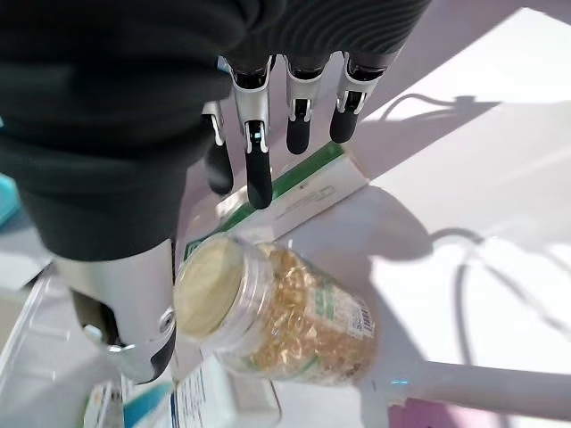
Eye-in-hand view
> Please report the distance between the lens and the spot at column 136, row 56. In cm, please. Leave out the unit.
4.1
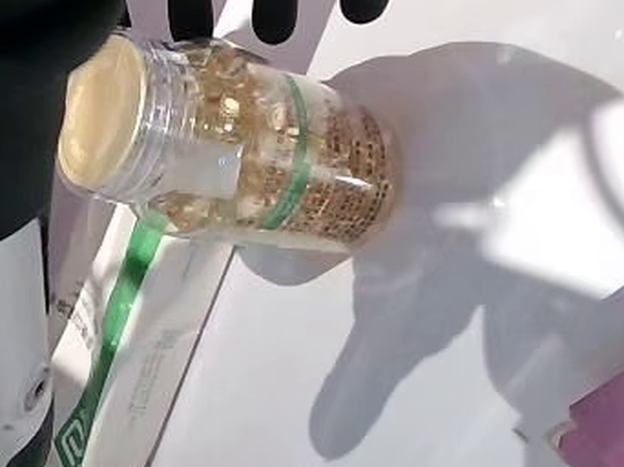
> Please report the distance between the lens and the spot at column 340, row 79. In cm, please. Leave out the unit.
19.1
